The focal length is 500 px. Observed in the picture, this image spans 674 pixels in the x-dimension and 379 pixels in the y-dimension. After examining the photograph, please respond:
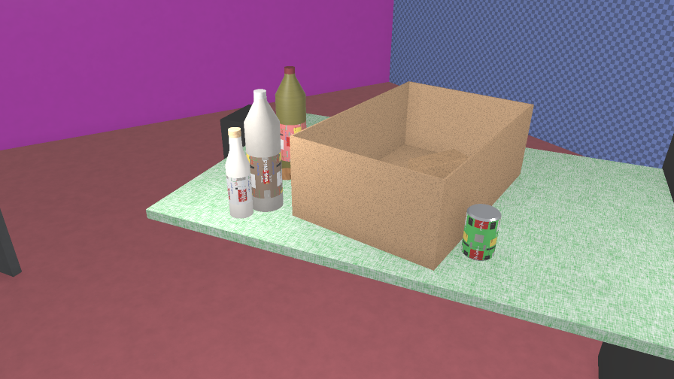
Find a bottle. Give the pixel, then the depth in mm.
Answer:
(264, 154), 1243 mm

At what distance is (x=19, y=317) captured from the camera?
212.5cm

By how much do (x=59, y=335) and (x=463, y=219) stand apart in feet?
5.684

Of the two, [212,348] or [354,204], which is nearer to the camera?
[354,204]

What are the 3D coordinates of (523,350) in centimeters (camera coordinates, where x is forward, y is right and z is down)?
(199.0, 73.7, 63.4)

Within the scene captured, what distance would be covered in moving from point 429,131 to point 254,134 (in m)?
0.670

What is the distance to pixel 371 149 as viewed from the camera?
1545mm

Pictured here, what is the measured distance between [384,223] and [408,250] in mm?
79

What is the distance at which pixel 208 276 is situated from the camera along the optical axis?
2387 millimetres

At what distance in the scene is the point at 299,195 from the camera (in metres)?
1.260

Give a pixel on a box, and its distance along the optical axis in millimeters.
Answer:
(438, 162), 1490 millimeters

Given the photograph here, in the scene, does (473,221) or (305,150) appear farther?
(305,150)

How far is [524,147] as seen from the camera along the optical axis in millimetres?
1484

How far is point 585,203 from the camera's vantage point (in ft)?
4.516

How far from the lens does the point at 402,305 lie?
221.6 centimetres

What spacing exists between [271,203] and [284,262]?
1.231 m

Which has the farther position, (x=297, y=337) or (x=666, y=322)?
(x=297, y=337)

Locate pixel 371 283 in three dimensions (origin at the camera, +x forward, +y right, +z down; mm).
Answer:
(2354, 163, 437)

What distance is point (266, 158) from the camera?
1249 millimetres
